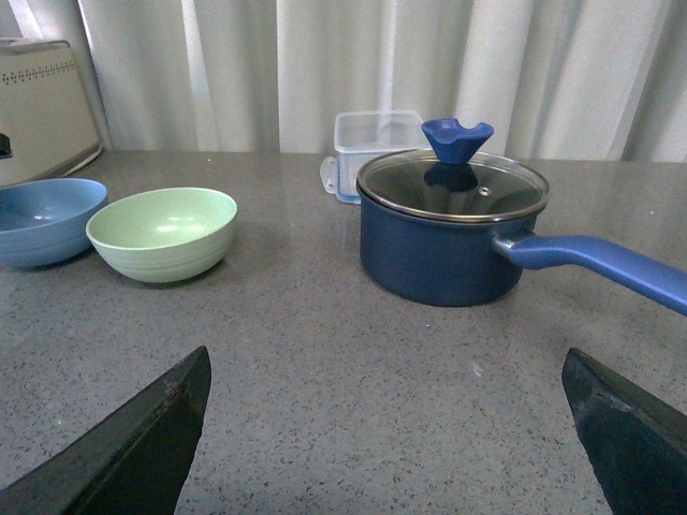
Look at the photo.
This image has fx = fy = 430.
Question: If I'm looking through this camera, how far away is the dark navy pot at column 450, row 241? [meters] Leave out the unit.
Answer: 0.338

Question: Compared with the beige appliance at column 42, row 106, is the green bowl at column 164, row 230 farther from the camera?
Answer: No.

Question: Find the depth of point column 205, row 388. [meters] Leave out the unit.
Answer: 0.097

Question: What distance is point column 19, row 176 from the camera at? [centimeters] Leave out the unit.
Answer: 57.7

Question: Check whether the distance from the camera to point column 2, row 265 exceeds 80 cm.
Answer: No.

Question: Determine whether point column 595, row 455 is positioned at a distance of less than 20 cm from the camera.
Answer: Yes.

